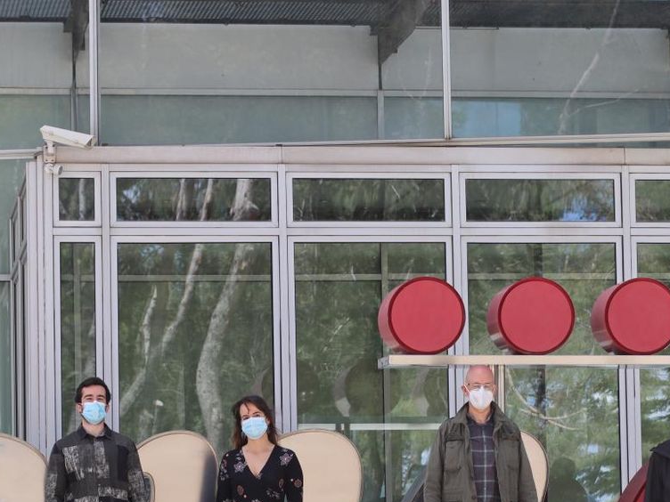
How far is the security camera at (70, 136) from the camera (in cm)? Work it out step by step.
Endpoints: (39, 132), (95, 143)
True span ≈ 37.6 cm
Span in the image = √((95 - 39)² + (143 - 132)²) = 57 px
Focal length ≈ 1560 px
Distance from the camera = focal length × true span / span in the image = 1560 × 37.6 / 57 = 1029.1 cm
